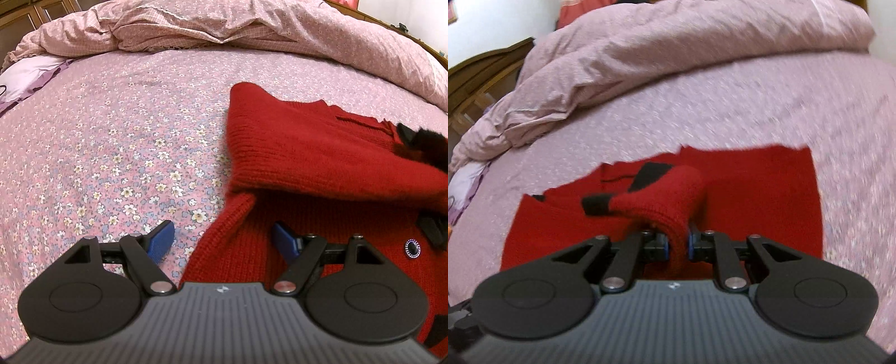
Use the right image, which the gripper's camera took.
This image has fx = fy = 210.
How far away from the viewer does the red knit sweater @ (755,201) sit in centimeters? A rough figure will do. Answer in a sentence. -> It's roughly 19 cm from the lens.
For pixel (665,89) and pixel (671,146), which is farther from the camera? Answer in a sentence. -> That's pixel (665,89).
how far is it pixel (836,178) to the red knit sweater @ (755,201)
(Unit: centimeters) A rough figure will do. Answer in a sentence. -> It comes to 11 cm.
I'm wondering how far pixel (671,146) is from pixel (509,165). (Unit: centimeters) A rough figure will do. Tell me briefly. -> Approximately 58 cm.
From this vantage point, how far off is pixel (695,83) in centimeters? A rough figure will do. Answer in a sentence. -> Its depth is about 45 cm.
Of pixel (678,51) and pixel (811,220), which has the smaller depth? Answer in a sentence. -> I'd say pixel (811,220).
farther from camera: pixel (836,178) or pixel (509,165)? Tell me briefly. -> Pixel (509,165).
